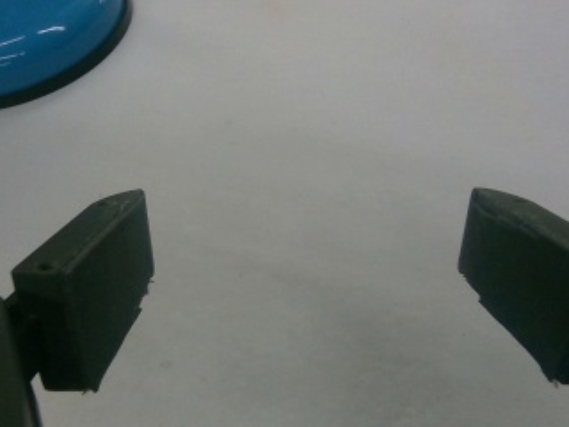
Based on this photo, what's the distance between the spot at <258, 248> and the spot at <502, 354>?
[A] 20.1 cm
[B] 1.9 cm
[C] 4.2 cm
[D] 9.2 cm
[D] 9.2 cm

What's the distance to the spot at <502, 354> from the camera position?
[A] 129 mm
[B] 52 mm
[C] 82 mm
[A] 129 mm

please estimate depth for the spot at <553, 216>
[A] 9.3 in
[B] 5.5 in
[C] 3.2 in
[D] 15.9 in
[C] 3.2 in

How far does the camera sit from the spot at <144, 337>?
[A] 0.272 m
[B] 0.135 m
[B] 0.135 m

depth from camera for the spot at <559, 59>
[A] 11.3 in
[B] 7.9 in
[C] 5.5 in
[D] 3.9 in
[B] 7.9 in

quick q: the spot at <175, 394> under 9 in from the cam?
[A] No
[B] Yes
[B] Yes

